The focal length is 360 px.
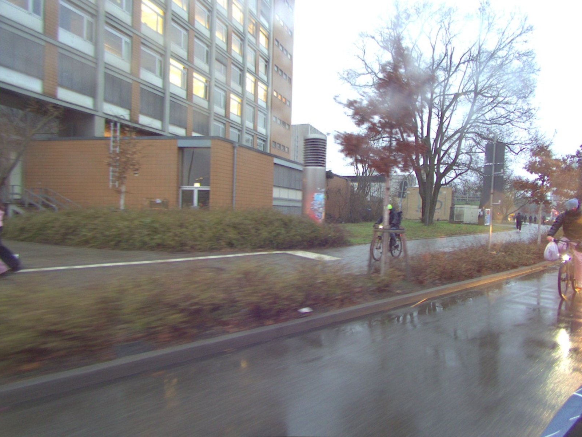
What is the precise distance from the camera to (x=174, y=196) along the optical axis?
66.5 ft

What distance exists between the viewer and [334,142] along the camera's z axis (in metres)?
7.43

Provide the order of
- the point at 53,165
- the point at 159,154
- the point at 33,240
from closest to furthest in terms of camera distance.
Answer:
1. the point at 33,240
2. the point at 159,154
3. the point at 53,165

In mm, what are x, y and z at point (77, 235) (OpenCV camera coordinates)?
(-7350, 556, 12521)

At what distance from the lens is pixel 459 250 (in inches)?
389

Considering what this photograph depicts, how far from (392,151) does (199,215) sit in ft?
23.8

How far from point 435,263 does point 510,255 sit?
3.32 meters

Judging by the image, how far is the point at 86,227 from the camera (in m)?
12.5

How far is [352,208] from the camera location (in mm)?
35342

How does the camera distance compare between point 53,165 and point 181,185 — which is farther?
point 53,165

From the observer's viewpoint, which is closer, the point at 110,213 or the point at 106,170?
the point at 110,213

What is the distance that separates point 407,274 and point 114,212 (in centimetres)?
976

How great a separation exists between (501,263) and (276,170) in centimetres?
1768

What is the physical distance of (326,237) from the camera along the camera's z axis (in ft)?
45.1

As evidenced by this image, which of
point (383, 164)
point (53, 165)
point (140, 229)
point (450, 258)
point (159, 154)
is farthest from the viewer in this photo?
point (53, 165)

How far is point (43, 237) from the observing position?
12.8 m

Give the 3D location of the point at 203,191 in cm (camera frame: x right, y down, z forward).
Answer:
(-549, -167, 2279)

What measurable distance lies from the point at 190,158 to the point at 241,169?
119 inches

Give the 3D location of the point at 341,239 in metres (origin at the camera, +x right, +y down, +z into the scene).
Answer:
(2.02, 0.80, 14.56)

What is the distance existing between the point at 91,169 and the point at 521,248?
73.6 feet

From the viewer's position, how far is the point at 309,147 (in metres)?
14.4

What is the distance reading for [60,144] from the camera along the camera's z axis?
22579 mm

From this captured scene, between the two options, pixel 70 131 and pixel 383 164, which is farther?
pixel 70 131
